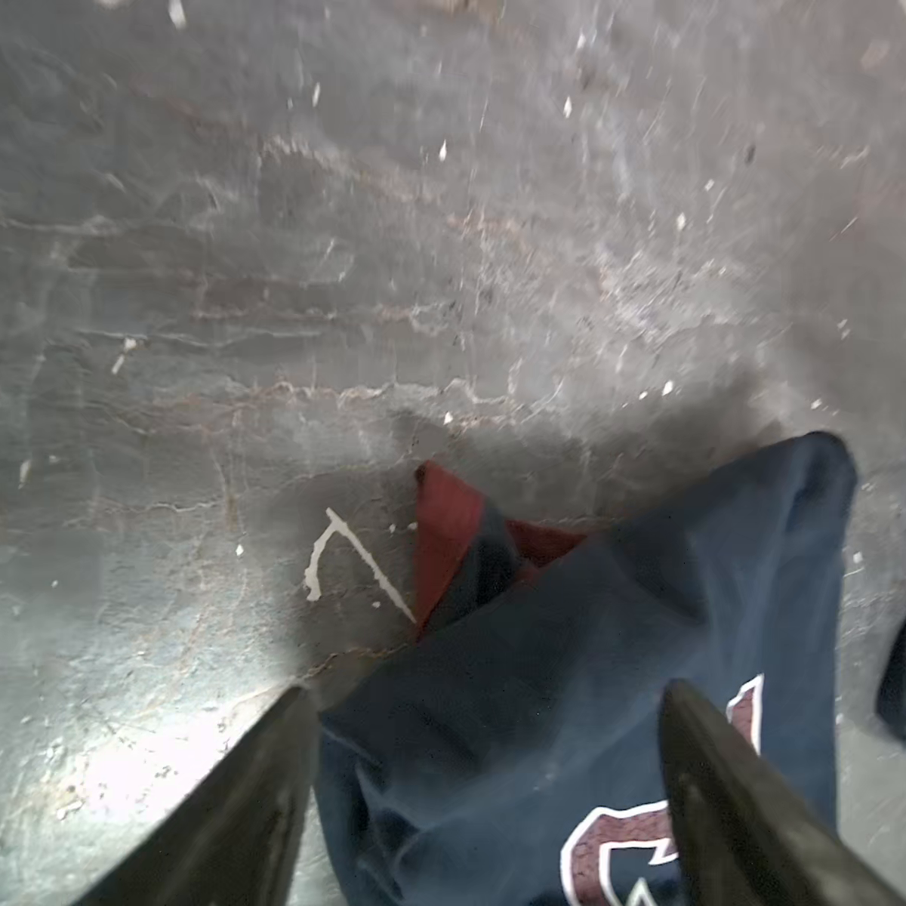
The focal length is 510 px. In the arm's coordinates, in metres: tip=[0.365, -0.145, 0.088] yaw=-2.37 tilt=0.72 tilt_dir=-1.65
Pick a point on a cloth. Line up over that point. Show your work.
Cloth: pixel (538, 605)
Spot straight below the gripper: (353, 613)
Offset right in the picture ≈ 0.047 m
Offset up in the picture ≈ 0.002 m
Picture right, in the arm's axes = (cos(yaw), sin(yaw)) = (cos(-2.37), sin(-2.37)) = (-0.717, -0.697)
Picture up, in the arm's axes = (-sin(yaw), cos(yaw)) = (0.697, -0.717)
Move = offset right · picture right + offset up · picture up = 0.047 · (-0.717, -0.697) + 0.002 · (0.697, -0.717) = (-0.032, -0.034) m
Target = tip + move = (0.365, -0.145) + (-0.032, -0.034) = (0.333, -0.179) m
Distance to move = √((-0.032)² + (-0.034)²) = 0.047 m
Lined up to begin with (within 0.02 m)? 0.047 ≥ 0.02, so no
